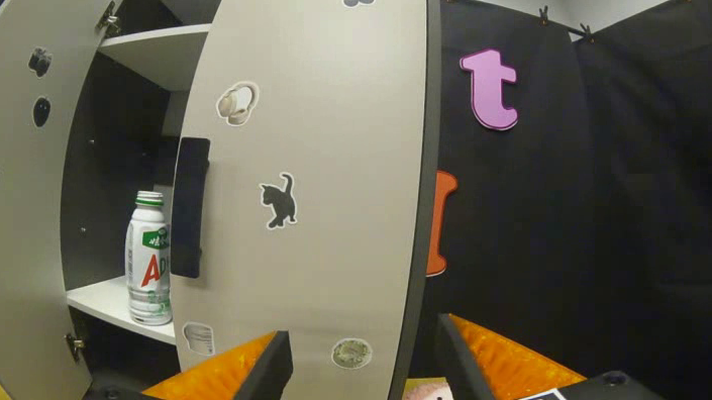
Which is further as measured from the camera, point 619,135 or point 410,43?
point 619,135

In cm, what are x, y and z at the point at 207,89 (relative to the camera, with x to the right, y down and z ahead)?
(-19.7, -16.5, 37.3)

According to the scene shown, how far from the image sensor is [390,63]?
0.382 m

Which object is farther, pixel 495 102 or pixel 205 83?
pixel 495 102

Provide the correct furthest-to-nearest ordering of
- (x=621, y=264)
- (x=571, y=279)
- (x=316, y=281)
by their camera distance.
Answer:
(x=571, y=279) → (x=621, y=264) → (x=316, y=281)

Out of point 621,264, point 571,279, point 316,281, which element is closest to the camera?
point 316,281

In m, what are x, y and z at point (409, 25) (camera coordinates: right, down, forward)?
(0.075, -0.275, 0.387)

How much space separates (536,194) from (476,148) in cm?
26.9

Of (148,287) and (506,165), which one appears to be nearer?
(148,287)

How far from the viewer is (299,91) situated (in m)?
0.377

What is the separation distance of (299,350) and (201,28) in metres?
0.586

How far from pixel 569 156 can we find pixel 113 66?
1.389 m

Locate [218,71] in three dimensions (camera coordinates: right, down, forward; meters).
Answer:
(-0.185, -0.195, 0.375)

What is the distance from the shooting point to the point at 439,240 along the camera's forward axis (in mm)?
914

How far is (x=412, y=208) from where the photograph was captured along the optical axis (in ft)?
1.225

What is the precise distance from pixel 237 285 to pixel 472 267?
0.751 m

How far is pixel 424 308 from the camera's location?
0.904 metres

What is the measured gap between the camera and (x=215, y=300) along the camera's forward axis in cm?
35.7

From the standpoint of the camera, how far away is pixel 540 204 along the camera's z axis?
931mm

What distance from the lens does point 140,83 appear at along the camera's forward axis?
66.8 cm

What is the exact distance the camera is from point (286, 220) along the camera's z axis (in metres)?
0.368

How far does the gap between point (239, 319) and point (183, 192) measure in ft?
0.614

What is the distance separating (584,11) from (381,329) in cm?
171.4
